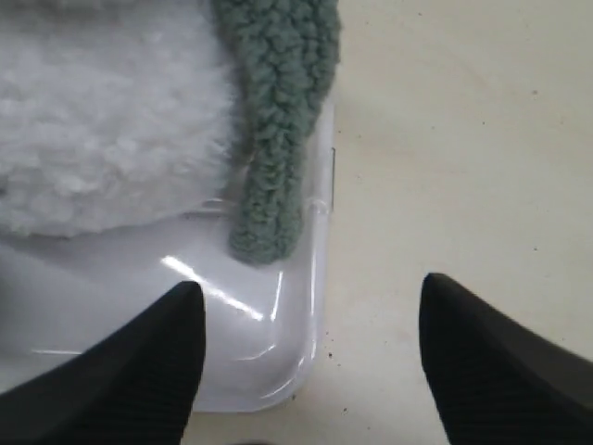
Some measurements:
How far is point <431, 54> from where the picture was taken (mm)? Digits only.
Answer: 286
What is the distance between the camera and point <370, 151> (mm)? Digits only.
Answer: 258
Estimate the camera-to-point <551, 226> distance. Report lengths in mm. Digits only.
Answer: 270
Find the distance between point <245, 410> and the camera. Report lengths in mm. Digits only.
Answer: 208
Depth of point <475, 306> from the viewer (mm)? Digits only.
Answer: 97
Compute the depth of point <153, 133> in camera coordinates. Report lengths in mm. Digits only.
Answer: 139
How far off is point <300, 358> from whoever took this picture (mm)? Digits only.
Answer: 219
